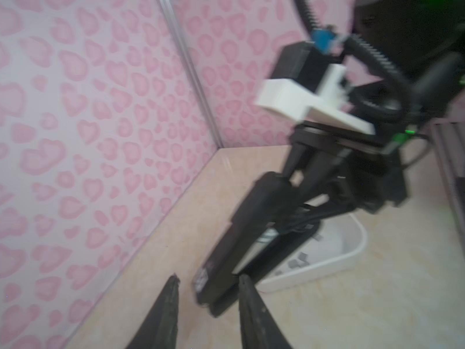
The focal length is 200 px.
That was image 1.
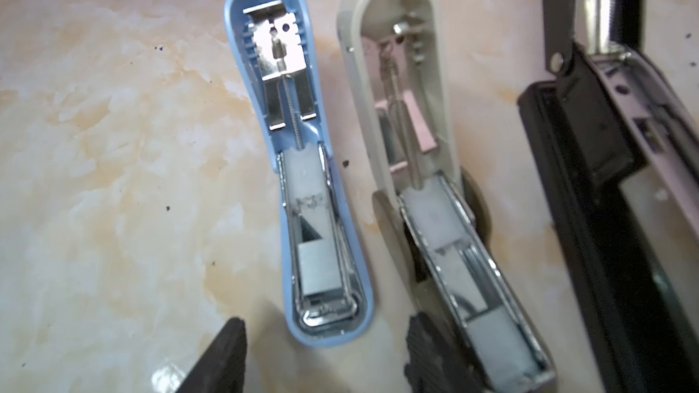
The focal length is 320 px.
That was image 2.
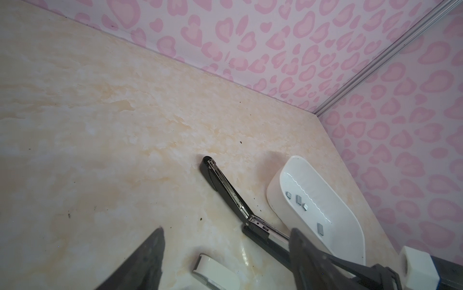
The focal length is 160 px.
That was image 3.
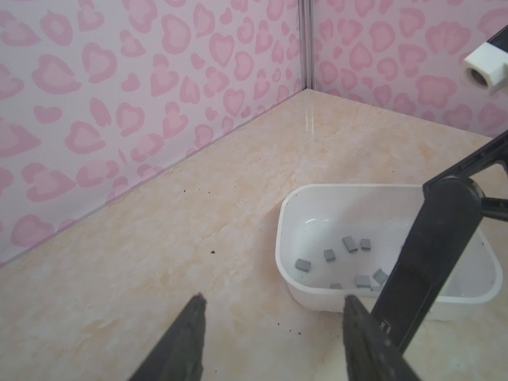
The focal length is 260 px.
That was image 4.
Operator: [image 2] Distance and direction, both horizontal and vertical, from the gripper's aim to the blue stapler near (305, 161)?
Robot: Left: 0.005m and up: 0.033m.
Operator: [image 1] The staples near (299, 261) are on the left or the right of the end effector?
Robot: Right.
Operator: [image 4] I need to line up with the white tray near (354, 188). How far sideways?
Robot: Right: 0.129m.
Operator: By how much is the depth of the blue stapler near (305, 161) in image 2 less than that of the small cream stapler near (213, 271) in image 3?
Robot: 0.113m.
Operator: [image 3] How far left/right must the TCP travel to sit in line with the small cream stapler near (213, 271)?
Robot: Left: 0.016m.
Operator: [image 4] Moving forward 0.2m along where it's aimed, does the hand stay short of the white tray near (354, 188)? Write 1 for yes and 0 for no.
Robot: 1
